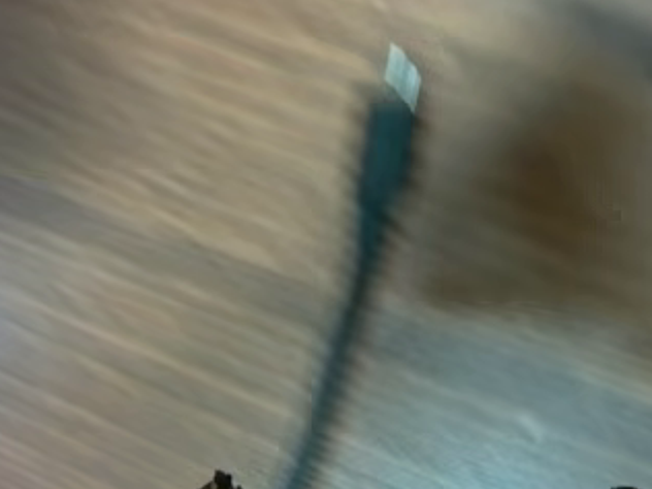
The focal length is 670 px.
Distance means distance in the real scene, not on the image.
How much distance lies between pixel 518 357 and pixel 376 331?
30 mm

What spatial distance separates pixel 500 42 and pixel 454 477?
0.087 meters

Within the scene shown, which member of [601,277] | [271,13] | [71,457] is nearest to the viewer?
[601,277]

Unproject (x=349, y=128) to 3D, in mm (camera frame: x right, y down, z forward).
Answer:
(5, -23, 134)

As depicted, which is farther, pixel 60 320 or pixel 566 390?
pixel 60 320

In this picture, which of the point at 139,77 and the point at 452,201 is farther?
the point at 139,77

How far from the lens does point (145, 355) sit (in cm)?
16.4

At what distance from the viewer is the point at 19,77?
0.167 metres

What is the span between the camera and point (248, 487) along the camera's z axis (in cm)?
15.8

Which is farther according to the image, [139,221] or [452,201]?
[139,221]

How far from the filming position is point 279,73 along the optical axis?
0.455 feet

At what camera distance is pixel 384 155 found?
13.2 cm

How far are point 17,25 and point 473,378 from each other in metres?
0.128

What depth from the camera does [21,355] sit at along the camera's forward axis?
18.1 centimetres

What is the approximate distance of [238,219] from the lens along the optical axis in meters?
0.148

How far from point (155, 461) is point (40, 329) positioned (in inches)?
1.71

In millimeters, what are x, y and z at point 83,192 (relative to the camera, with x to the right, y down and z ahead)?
(-54, -12, 164)

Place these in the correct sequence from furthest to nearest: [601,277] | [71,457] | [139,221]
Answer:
[71,457], [139,221], [601,277]

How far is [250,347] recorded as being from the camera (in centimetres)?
15.1

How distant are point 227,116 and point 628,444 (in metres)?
0.104

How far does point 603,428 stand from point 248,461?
80mm

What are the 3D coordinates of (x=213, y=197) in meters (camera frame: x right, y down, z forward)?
(-0.023, -0.010, 0.150)

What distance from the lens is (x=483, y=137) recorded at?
123 mm
